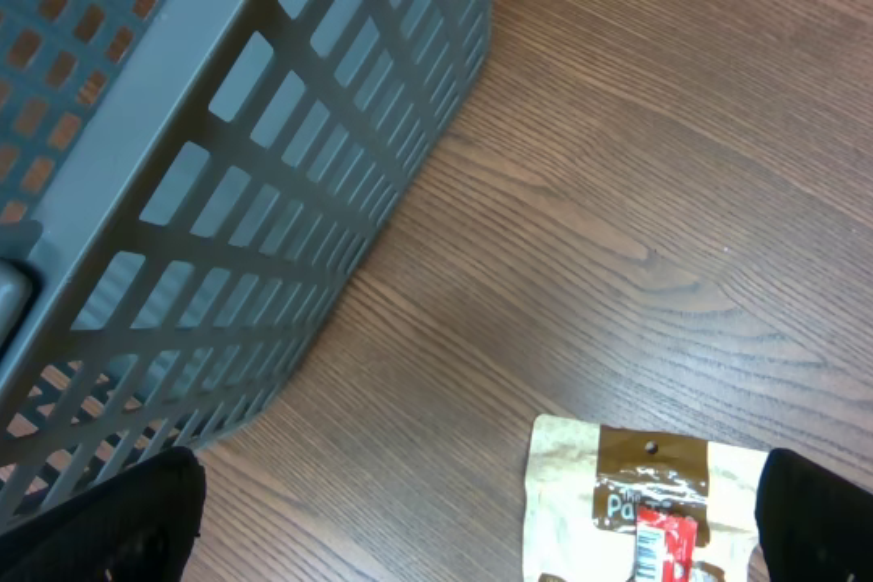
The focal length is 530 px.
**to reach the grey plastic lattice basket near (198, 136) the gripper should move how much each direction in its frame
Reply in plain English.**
Estimate: 7.5 centimeters to the left, 4.8 centimeters up and 7.6 centimeters forward.

